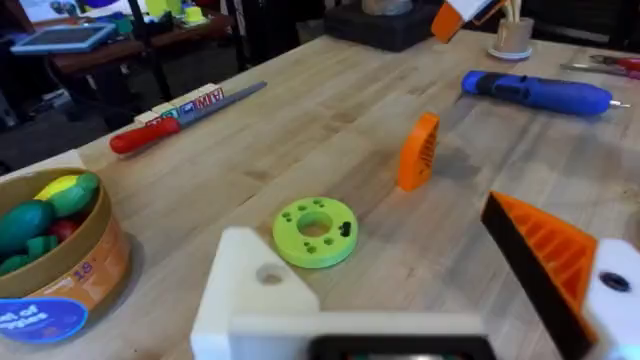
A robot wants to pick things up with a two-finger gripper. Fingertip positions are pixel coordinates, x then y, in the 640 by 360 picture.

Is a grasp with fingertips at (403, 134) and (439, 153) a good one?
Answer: Yes

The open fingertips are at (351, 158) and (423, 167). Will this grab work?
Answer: No

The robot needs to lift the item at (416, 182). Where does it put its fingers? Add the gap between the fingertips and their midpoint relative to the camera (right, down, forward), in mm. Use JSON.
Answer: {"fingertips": [[405, 135], [436, 152]], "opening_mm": 46, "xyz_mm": [118, -46, 417]}

